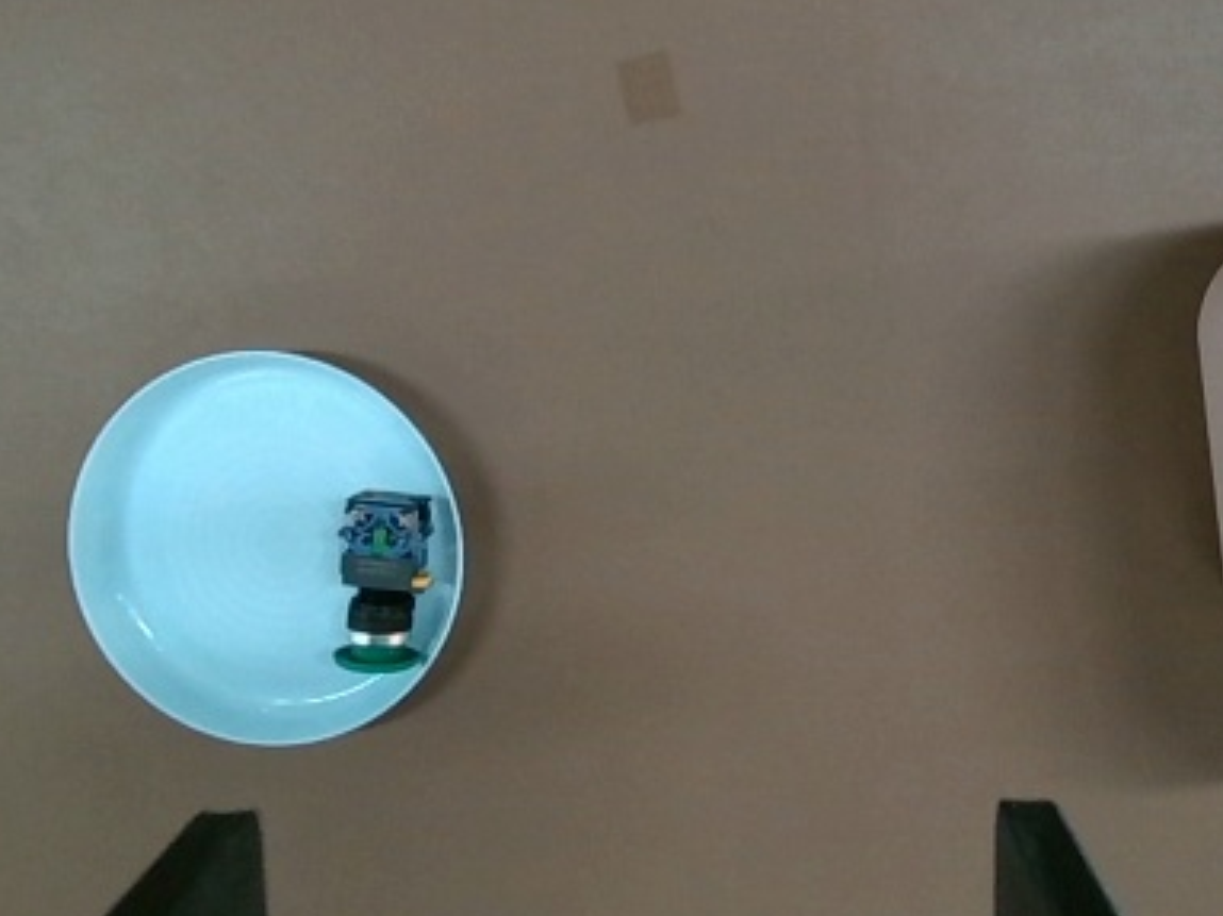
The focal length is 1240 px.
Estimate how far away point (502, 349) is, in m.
0.570
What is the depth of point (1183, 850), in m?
0.572
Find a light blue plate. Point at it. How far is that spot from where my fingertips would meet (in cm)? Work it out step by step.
Where the fingertips would meet: at (638, 829), depth ≈ 16.4 cm
Light blue plate: at (212, 489), depth ≈ 58.3 cm
Forward = object depth - fingertip depth = 58.3 - 16.4 = 41.9 cm
Right of the fingertips ≈ -22.7 cm
Down from the fingertips ≈ -0.2 cm
Total distance = sqrt(forward^2 + right^2 + down^2) = sqrt(41.9^2 + (-22.7)^2 + (-0.2)^2) = 47.7 cm
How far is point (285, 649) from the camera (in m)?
0.587
